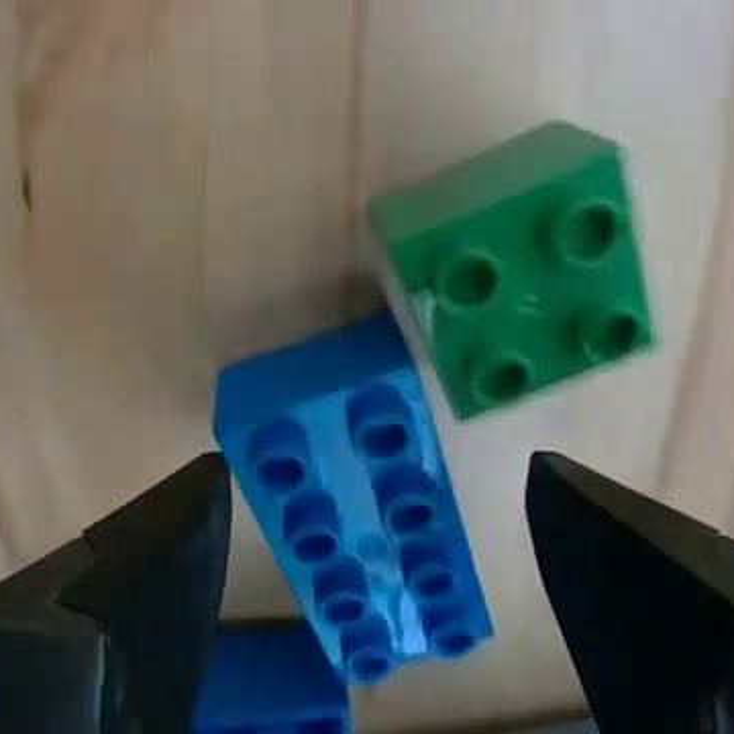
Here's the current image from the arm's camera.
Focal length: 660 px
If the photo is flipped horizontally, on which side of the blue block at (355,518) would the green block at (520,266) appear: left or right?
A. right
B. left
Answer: B
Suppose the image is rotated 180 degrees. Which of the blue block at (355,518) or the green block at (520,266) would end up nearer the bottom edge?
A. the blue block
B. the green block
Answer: B
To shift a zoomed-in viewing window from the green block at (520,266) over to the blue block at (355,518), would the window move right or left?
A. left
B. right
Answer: A
